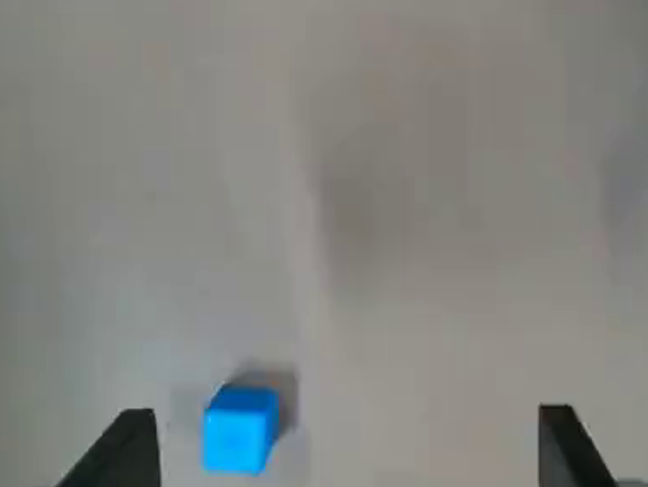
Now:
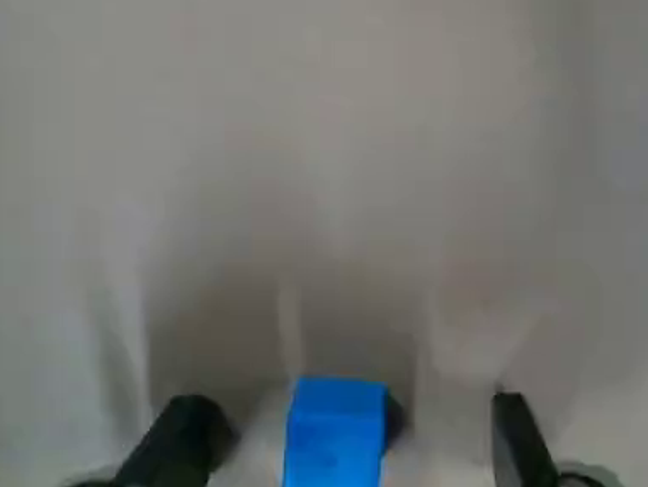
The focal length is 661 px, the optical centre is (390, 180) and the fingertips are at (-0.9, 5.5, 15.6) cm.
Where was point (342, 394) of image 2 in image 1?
[241, 399]
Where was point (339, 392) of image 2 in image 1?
[239, 398]
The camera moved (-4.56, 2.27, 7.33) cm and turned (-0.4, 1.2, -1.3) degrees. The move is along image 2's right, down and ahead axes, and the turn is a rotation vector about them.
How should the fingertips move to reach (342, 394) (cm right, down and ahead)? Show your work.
Same point in image 1: (241, 399)
Lens distortion: small
Corrected for the turn = (241, 399) rotated by (0.4, -1.2, 1.3) degrees = (222, 391)
Parallax in x = 222 - 342 = -120 px
Pixels from centre = 222 - 390 = -168 px
Depth = (focal length * move right - pixels from centre * move ahead) / parallax = (661 * (-4.56) - (-168) * 7.33) / (-120) = (-3014.16 - (-1231.44)) / (-120) = -1782.72 / (-120) = 14.9 cm
Right of the camera = (x - centre x) * depth / focal length = (342 - 390) * 14.9 / 661 = -1.1 cm
Down from the camera = (y - centre y) * depth / focal length = (394 - 180) * 14.9 / 661 = 4.8 cm
From the fingertips = (right, down, depth) - fingertips = (-1.1, 4.8, 14.9) - (-0.9, 5.5, 15.6) = (-0.2, -0.7, -0.7) cm
Is that point where the fingertips would close? yes
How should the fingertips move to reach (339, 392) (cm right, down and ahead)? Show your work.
Same point in image 1: (239, 398)
Lens distortion: small
Corrected for the turn = (239, 398) rotated by (0.4, -1.2, 1.3) degrees = (220, 390)
Parallax in x = 220 - 339 = -119 px
Pixels from centre = 220 - 390 = -170 px
Depth = (focal length * move right - pixels from centre * move ahead) / parallax = (661 * (-4.56) - (-170) * 7.33) / (-119) = (-3014.16 - (-1246.1)) / (-119) = -1768.06 / (-119) = 14.9 cm
Right of the camera = (x - centre x) * depth / focal length = (339 - 390) * 14.9 / 661 = -1.1 cm
Down from the camera = (y - centre y) * depth / focal length = (392 - 180) * 14.9 / 661 = 4.8 cm
From the fingertips = (right, down, depth) - fingertips = (-1.1, 4.8, 14.9) - (-0.9, 5.5, 15.6) = (-0.2, -0.7, -0.7) cm
Is that point where the fingertips would close? yes
